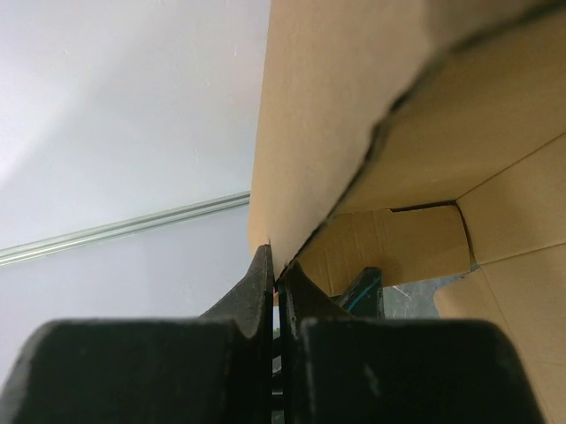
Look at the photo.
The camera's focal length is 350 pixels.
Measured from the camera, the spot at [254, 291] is 3.8 inches away.
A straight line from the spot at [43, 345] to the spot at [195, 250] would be 35.7 inches long.
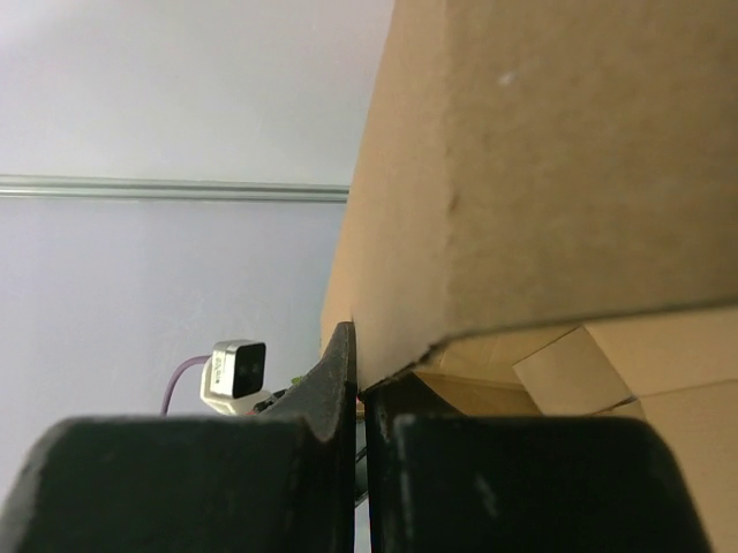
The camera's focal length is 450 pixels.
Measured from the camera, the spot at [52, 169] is 29.9 inches away.
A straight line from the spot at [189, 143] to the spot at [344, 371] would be 28.6 inches long.
